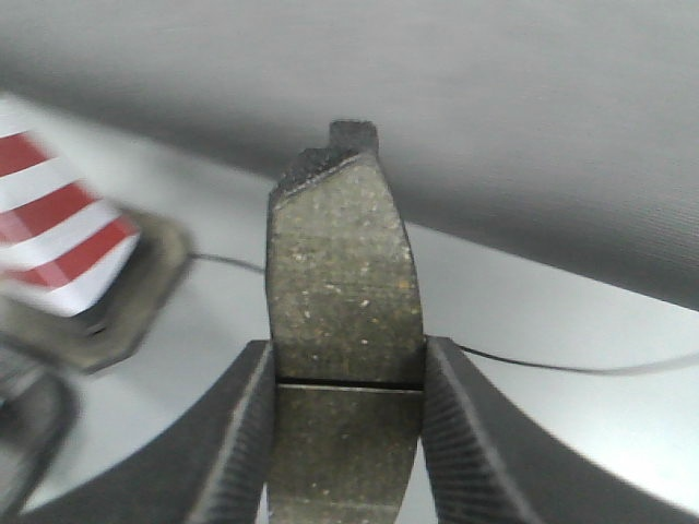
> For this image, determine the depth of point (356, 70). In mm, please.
Around 411 millimeters.
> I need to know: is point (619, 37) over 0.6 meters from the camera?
No.
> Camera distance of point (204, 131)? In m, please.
Around 0.441 meters.
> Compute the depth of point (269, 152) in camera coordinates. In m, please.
Around 0.431 meters.
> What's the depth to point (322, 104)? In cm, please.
Around 41.3 centimeters.
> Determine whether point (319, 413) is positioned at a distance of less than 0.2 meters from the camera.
Yes.
